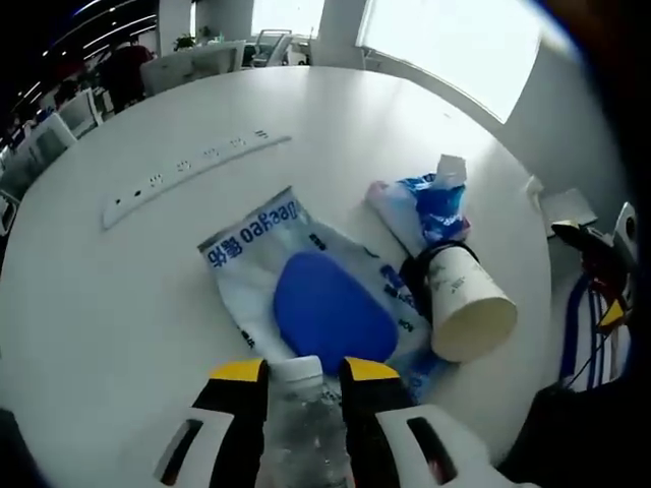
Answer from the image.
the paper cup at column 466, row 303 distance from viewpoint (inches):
4.4
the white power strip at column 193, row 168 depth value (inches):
10.2
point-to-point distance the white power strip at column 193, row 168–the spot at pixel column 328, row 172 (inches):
7.7
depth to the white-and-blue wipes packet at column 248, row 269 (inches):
7.2
